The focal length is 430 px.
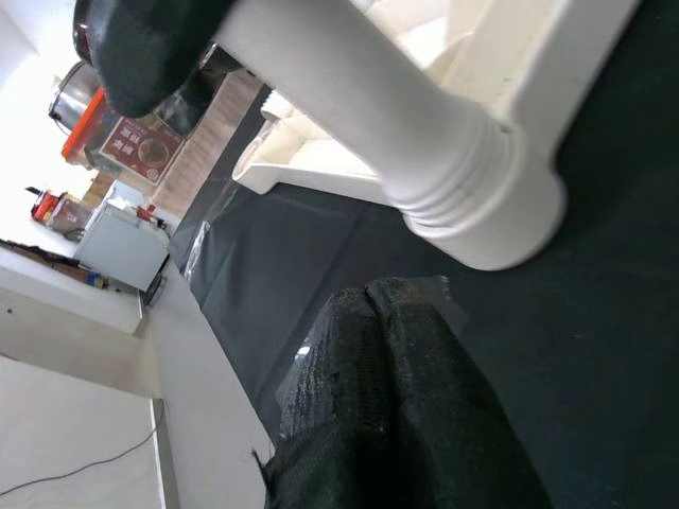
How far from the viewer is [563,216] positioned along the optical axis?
0.538 ft

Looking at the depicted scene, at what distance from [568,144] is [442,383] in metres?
0.153

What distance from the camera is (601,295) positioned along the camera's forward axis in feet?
0.465

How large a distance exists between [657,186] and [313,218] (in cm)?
23.2

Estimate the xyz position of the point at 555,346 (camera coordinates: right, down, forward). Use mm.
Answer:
(73, 32, 146)

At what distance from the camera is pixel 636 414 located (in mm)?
120

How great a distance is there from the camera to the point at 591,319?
5.54 inches

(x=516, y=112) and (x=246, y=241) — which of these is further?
(x=246, y=241)

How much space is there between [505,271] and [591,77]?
91mm

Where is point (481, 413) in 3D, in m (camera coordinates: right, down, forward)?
(0.019, 0.022, 0.059)

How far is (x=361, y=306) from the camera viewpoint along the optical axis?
82 millimetres

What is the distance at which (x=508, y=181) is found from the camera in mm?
150

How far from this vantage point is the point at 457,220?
15.9cm

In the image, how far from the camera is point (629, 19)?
182mm

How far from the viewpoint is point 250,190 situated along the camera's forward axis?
48.2 cm

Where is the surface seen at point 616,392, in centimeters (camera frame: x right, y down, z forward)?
(8.2, 4.1, 12.6)

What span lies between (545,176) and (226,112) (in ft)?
3.813

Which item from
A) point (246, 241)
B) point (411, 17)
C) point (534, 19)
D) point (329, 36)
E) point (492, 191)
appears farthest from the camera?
point (246, 241)

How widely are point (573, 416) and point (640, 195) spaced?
0.078 m

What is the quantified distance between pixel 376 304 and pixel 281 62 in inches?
3.23

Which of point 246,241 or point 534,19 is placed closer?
point 534,19

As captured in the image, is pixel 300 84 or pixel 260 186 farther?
pixel 260 186

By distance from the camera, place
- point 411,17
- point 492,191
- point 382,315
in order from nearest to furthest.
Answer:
1. point 382,315
2. point 492,191
3. point 411,17
